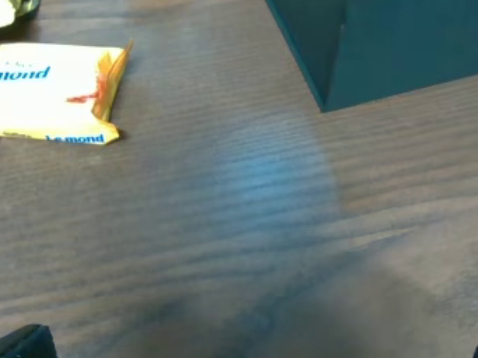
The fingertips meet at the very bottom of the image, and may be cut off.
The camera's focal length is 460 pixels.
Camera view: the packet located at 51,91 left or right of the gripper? left
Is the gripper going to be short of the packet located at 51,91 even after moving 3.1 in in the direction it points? yes
